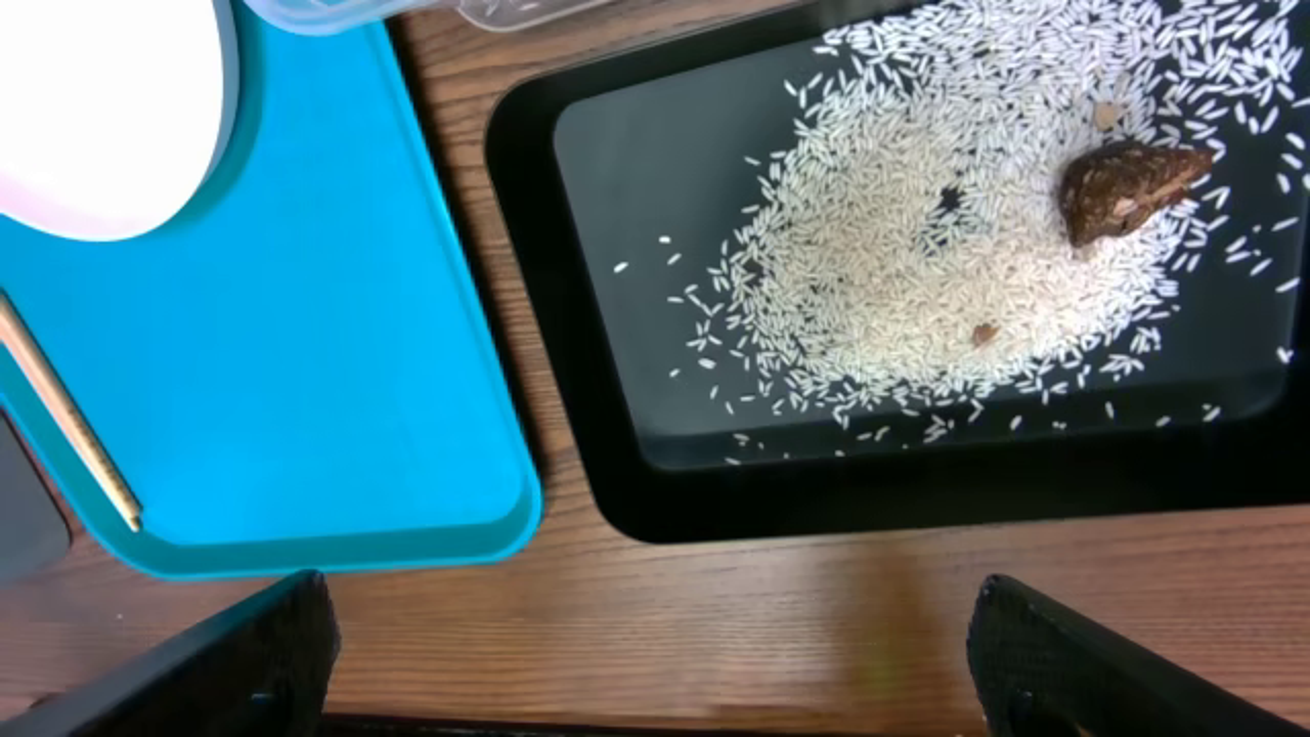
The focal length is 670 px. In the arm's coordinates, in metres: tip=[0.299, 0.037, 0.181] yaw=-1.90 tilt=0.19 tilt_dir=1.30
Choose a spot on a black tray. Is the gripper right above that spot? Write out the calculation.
Black tray: at (658, 441)
Spot straight below the gripper: (740, 256)
Error right in the image ≈ -0.032 m
Error up in the image ≈ -0.089 m
Image right, in the arm's axes = (cos(yaw), sin(yaw)) = (cos(-1.90), sin(-1.90)) = (-0.323, -0.946)
Image up, in the arm's axes = (-sin(yaw), cos(yaw)) = (0.946, -0.323)
Move = error right × image right + error up × image up = -0.032 × (-0.323, -0.946) + (-0.089) × (0.946, -0.323) = (-0.074, 0.059) m
Target = tip + move = (0.299, 0.037) + (-0.074, 0.059) = (0.225, 0.096) m
Distance to move = √((-0.074)² + 0.059²) = 0.095 m
Lined up (within 0.02 m)? 0.095 ≥ 0.02, so no
